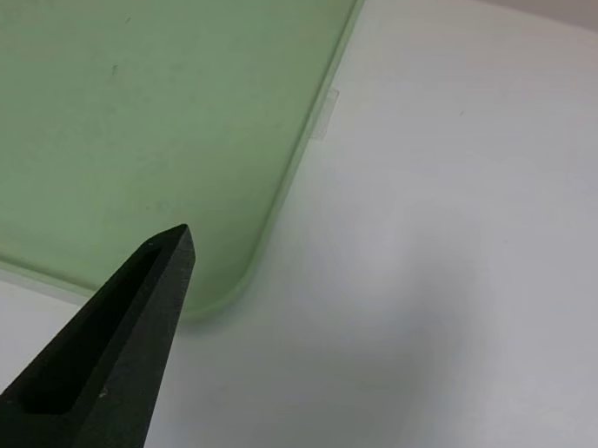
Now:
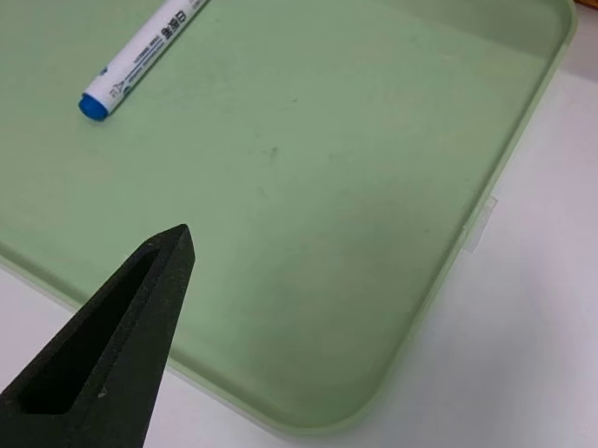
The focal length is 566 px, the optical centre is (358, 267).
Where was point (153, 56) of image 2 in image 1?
out of view
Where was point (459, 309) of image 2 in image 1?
[315, 191]
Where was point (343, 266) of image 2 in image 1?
[201, 166]
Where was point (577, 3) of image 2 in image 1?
out of view
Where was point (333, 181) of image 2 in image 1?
[179, 89]
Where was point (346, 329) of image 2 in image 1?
[212, 223]
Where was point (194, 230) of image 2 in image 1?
[41, 152]
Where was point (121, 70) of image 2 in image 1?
out of view
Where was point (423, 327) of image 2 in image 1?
[285, 211]
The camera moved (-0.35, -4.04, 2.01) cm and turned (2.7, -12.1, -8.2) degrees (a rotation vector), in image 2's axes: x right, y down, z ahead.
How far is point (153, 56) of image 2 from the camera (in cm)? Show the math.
Match in image 1: out of view, so can't triangulate
Depth ≈ 31.2 cm
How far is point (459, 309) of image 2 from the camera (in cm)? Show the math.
Match in image 1: (315, 191)
Lens distortion: small
Without the rotation = (315, 191) rotated by (-2.7, 12.1, 8.2) degrees = (444, 221)
Disparity in y = 221 - 309 = -88 px
Pixels from centre = 221 - 267 = -46 px
Depth = (focal length · move down - pixels from centre · move ahead) / disparity = (566 · (-4.04) - (-46) · 2.01) / (-88) = (-2286.64 - (-92.46)) / (-88) = -2194.18 / (-88) = 24.9 cm
